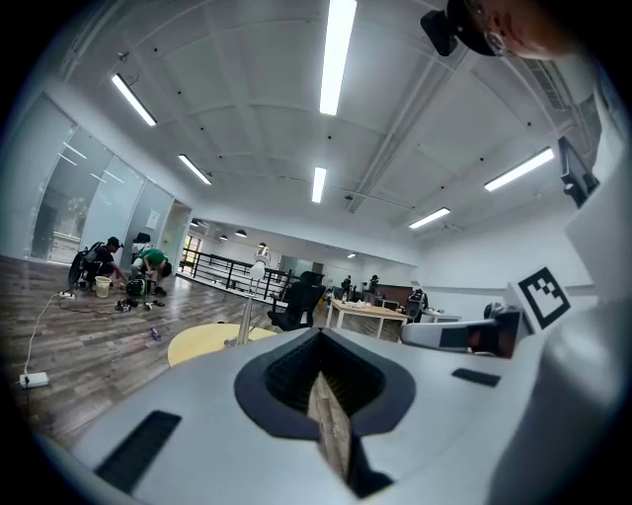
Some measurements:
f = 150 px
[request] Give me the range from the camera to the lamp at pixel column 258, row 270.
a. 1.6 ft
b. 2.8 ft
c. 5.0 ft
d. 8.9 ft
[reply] a
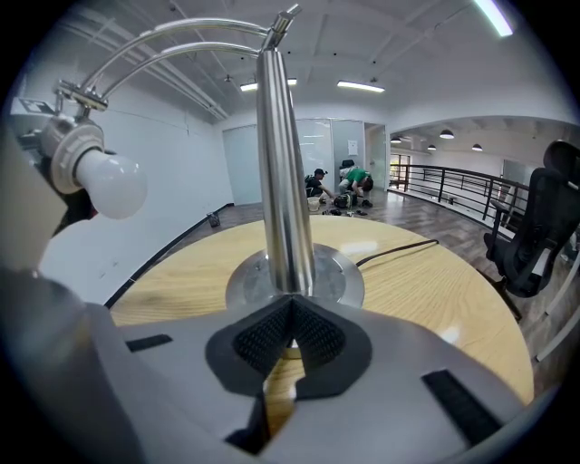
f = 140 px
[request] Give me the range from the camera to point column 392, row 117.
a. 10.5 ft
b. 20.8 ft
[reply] a
